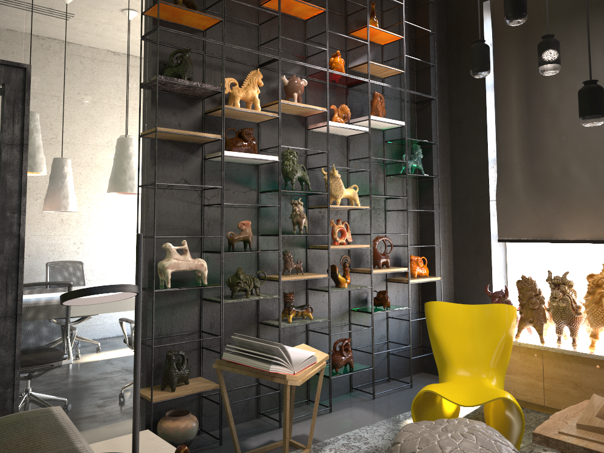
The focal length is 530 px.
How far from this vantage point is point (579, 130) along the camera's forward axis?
4.55m

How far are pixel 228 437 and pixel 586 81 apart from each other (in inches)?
124

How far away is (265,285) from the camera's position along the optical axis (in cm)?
424

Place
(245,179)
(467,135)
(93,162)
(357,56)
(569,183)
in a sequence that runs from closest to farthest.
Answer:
(93,162), (245,179), (569,183), (357,56), (467,135)

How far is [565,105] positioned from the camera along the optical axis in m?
4.63

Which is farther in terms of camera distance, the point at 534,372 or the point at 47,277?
the point at 534,372

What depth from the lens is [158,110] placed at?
12.0ft

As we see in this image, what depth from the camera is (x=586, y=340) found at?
4.39m

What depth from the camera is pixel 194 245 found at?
12.6 ft

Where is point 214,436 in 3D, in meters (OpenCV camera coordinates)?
(-0.59, 1.41, 3.71)

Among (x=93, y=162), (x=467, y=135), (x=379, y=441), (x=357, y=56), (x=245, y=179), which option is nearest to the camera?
(x=93, y=162)

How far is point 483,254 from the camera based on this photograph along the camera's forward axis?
5.28m

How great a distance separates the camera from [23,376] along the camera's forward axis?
10.5 ft

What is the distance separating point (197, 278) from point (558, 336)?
2.78 metres

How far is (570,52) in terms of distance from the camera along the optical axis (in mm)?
4590

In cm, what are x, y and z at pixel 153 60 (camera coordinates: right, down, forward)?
(-103, -115, 363)

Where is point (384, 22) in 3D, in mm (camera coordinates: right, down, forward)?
(819, -2027, 5196)

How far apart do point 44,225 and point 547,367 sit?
3738 mm

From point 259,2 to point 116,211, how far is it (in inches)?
80.1

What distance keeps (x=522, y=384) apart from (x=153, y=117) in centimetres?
350

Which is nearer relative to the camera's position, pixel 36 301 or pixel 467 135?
pixel 36 301

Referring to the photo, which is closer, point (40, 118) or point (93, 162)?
point (40, 118)

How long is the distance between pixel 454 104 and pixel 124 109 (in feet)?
11.3
